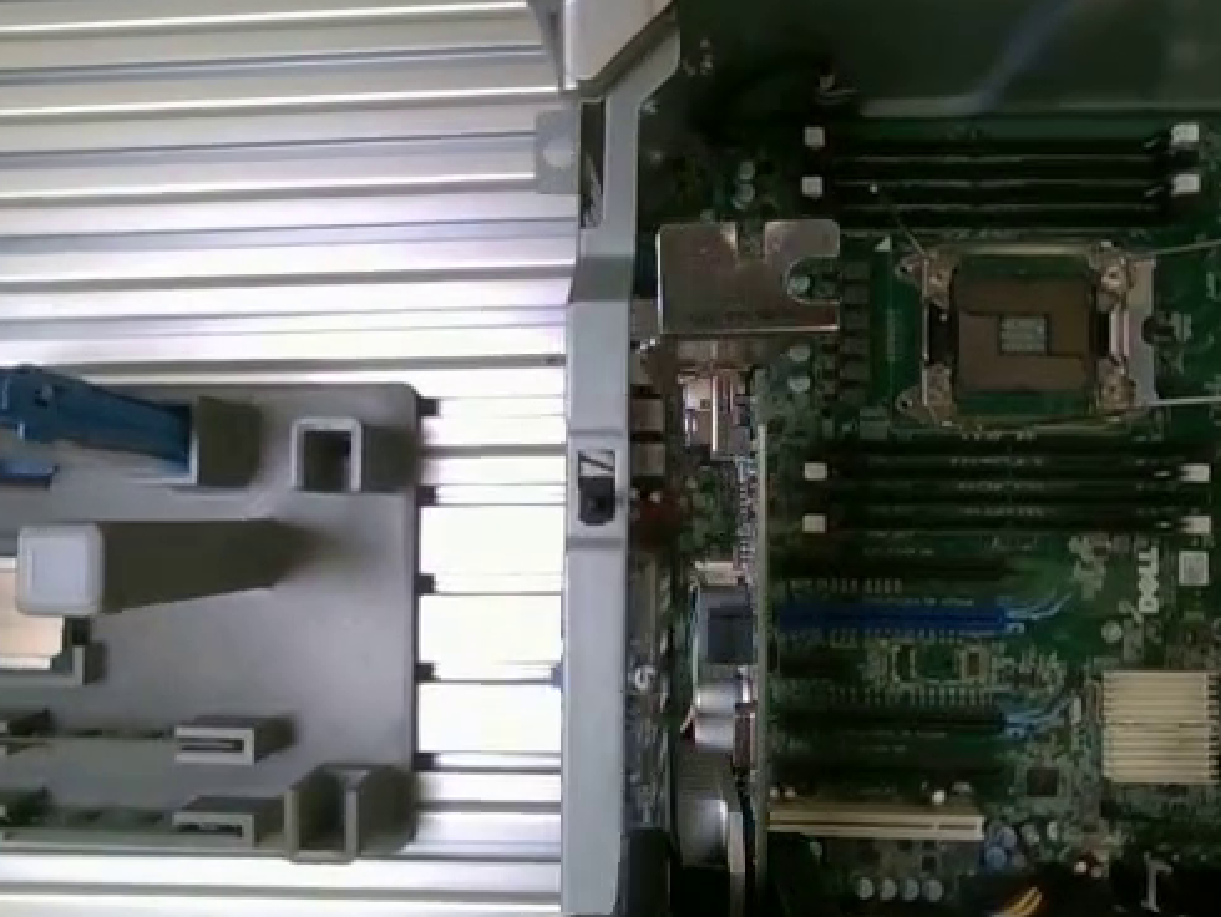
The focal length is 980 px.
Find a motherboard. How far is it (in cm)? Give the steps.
Location: (1030, 479)
Endpoints: (1010, 122), (1061, 865)
Size in the image = sqrt((1061 - 1010)^2 + (865 - 122)^2) = 745 px
Real size ≈ 30.6 cm
Depth = focal length * real size / size in the image = 980 * 30.6 / 745 = 40.3 cm
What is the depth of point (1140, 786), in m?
0.394
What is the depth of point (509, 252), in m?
0.443
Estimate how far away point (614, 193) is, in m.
0.279
